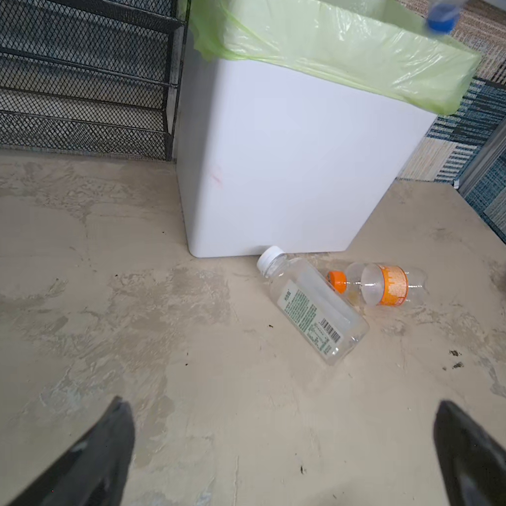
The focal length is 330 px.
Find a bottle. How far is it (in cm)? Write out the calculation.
Pixel: (329, 323)
Endpoints: (267, 250), (351, 348)
Apparent size = √((351 - 267)² + (348 - 250)²) = 129 px
Real size ≈ 15.6 cm
Depth = focal length × real size / apparent size = 330 × 15.6 / 129 = 39.9 cm
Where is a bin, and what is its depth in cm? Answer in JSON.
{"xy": [320, 83], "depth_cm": 31.9}
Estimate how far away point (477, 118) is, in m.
0.782
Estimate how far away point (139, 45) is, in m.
0.471
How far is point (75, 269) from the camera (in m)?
0.391
